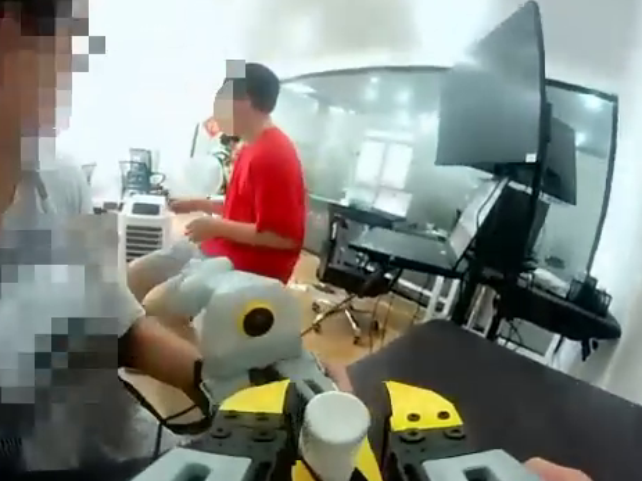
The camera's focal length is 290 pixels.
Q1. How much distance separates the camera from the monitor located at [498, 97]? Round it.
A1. ~52 cm.

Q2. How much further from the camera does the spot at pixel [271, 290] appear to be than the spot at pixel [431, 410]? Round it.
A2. ~11 cm.

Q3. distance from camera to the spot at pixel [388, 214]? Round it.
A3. ~230 cm.

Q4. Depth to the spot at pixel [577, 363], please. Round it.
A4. ~101 cm.

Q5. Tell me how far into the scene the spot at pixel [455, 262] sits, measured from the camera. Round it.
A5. ~59 cm.

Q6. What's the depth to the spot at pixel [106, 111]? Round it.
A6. ~286 cm.

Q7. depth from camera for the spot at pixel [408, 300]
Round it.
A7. ~261 cm.

